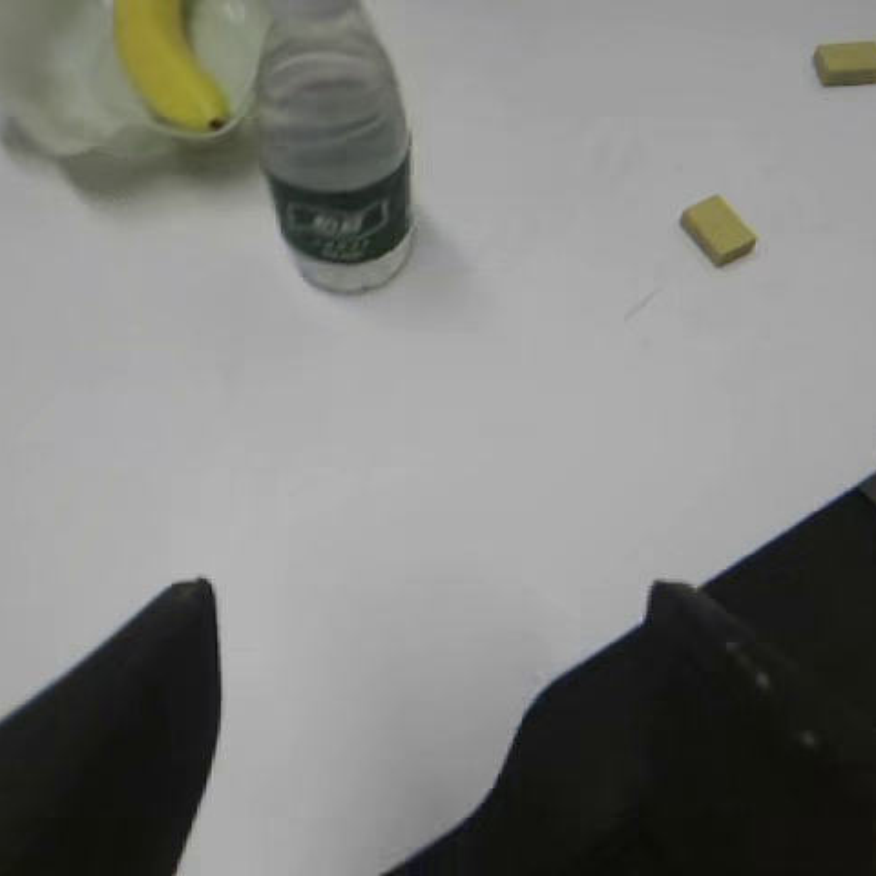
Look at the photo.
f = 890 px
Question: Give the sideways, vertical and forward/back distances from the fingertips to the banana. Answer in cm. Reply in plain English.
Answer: Using the gripper's own axes, the move from the fingertips to the banana is 12.1 cm left, 6.4 cm up and 37.0 cm forward.

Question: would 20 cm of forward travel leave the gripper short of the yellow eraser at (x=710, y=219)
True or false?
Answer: true

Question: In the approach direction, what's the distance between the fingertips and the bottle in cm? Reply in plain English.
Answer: Depth-wise, along the approach, the bottle lies in front of the fingers by 25.5 cm.

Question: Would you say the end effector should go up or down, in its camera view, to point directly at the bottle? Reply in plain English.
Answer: To be aimed dead at the bottle, I should move in my camera view up.

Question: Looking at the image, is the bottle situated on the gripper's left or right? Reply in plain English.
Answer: The bottle is positioned to the gripper's left.

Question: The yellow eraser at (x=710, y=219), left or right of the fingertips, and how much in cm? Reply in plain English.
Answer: The side-to-side move that centers the gripper on the yellow eraser at (x=710, y=219) is 14.5 cm right.

